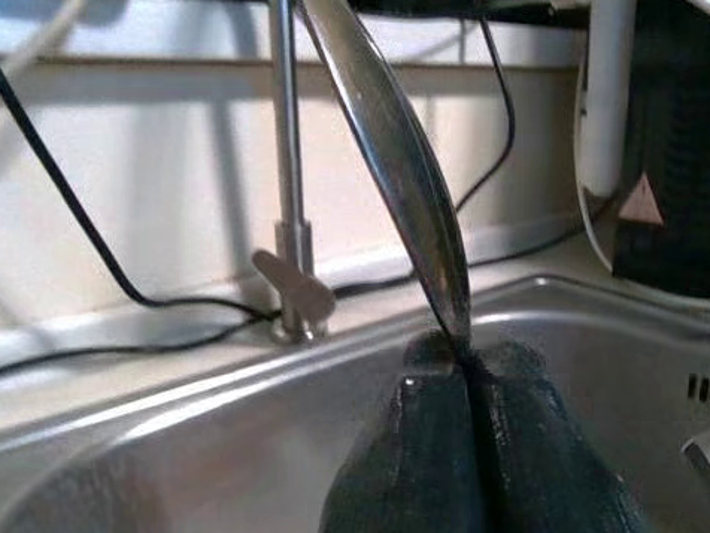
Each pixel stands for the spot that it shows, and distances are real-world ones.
As the crow flies, point (524, 430) to point (536, 239) is 26 in.
The picture puts point (115, 521) at a depth of 14 in.
The range from the camera to point (3, 224) is 16 in.
Measured from the camera, point (266, 411) is 17 in away.
Measured from the camera, point (512, 323) is 21 in away.
Point (524, 430) and point (170, 453) differ in depth, and the closer of them is point (524, 430).
